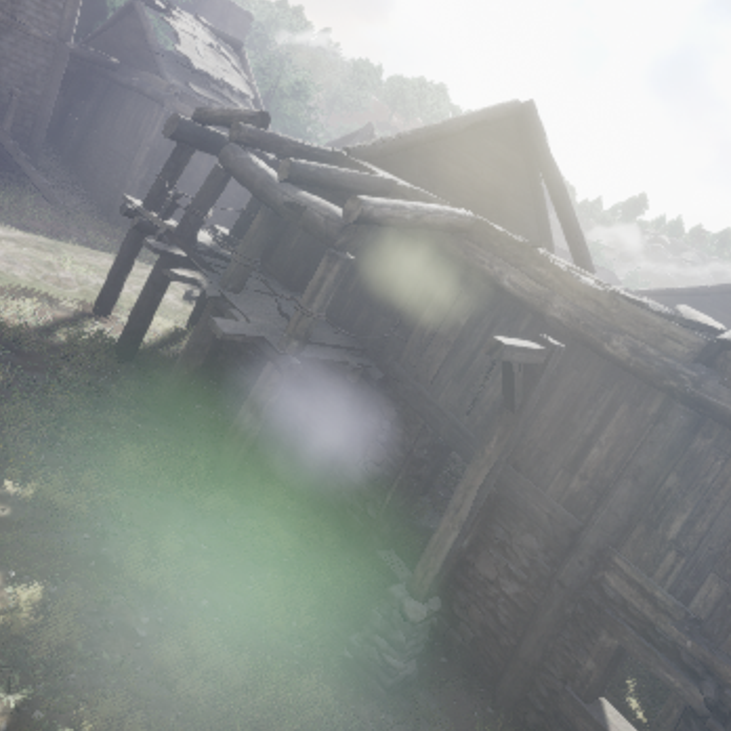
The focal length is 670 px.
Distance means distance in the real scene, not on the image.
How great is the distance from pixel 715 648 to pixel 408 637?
11.5ft

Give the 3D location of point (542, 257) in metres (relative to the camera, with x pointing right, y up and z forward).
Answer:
(2.75, 1.70, 10.28)

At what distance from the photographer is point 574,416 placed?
9.43m

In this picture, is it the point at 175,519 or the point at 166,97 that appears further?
the point at 166,97

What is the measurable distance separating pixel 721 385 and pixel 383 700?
563 centimetres

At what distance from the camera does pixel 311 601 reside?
367 inches

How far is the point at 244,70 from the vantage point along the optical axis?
94.9 feet

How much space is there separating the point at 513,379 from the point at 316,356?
4574mm

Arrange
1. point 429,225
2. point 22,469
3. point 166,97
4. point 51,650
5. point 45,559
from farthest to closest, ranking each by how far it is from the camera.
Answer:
point 166,97
point 429,225
point 22,469
point 45,559
point 51,650

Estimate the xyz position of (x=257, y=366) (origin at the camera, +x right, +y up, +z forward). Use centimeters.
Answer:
(-235, 2, 1469)

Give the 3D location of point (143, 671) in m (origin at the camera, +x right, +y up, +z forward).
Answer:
(-2.33, -3.20, 7.29)

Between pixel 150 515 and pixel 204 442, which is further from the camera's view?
pixel 204 442

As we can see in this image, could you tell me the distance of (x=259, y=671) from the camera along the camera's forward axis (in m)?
7.38

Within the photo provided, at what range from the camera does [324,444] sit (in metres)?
12.8

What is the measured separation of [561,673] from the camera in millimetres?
8897

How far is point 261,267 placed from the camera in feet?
49.4

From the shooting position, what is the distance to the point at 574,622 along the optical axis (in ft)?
29.2

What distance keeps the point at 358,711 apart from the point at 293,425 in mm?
6304

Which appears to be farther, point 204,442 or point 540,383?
point 204,442

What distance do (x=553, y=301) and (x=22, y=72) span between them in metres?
21.2

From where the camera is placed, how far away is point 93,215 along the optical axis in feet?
79.7

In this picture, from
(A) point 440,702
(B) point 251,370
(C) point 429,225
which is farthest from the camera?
(B) point 251,370

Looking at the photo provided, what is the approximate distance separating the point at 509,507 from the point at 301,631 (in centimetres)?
339
